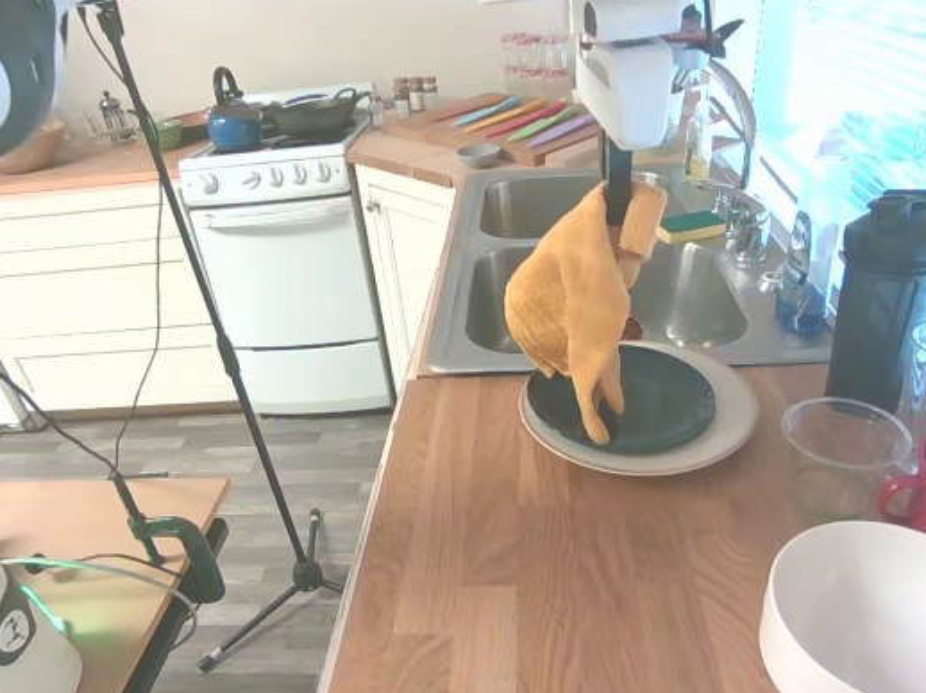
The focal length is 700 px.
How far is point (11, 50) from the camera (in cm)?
37.4
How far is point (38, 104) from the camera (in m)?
0.397
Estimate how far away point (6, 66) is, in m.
0.373
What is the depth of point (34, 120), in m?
0.401
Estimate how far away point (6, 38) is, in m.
0.370
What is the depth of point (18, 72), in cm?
37.9
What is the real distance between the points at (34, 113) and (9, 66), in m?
0.028
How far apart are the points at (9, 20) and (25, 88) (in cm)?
3.4
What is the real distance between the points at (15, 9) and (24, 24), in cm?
0.7
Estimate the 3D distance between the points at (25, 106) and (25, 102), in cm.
0.2
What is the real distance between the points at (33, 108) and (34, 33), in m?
0.040
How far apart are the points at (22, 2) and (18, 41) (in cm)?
2.4
